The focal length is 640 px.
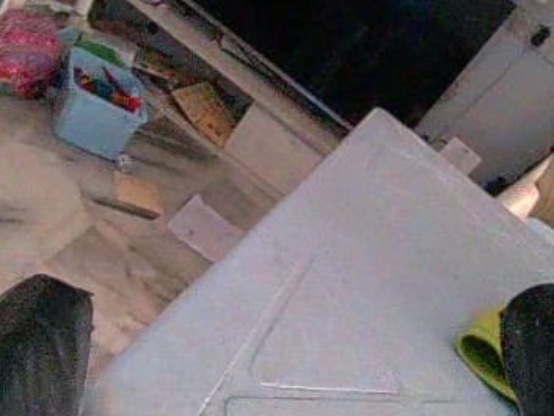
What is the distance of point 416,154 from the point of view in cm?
72.7

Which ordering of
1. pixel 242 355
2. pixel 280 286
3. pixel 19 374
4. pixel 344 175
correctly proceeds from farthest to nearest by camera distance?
pixel 344 175 → pixel 280 286 → pixel 242 355 → pixel 19 374

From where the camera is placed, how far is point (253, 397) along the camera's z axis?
0.602 ft

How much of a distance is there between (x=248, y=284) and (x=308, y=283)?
0.142 ft

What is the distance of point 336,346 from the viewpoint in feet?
0.795

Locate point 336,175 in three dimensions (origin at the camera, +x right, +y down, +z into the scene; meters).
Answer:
(0.041, -0.022, 0.449)

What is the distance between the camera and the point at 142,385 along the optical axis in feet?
0.522

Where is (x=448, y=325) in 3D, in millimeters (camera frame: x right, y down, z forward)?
(93, 64, 347)

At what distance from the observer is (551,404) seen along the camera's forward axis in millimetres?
88

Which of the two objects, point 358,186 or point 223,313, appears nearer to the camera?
point 223,313

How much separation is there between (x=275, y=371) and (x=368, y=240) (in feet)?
0.607

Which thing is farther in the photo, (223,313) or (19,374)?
(223,313)

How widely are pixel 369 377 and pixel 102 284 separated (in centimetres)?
121.8

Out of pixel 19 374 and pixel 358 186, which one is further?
pixel 358 186

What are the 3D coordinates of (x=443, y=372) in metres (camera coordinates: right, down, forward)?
(0.076, 0.075, 0.289)

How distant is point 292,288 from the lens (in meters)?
0.259

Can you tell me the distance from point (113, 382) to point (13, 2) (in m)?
1.812

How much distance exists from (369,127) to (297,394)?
20.17 inches

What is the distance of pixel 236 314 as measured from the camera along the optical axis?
8.43 inches

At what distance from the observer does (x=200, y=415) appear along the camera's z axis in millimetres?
163

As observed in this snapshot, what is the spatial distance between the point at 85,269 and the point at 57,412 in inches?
53.71

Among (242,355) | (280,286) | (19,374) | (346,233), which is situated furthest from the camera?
(346,233)

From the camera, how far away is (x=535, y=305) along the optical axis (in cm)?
9.4
